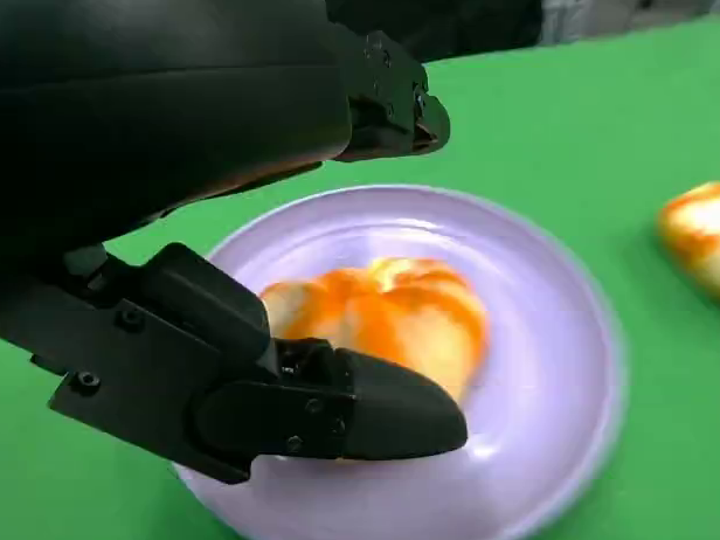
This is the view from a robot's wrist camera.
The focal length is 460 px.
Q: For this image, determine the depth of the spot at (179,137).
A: It's roughly 64 millimetres from the lens.
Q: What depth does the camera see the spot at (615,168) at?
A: Its depth is about 320 millimetres.
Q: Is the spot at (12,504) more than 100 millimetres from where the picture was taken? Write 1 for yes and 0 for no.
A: 1
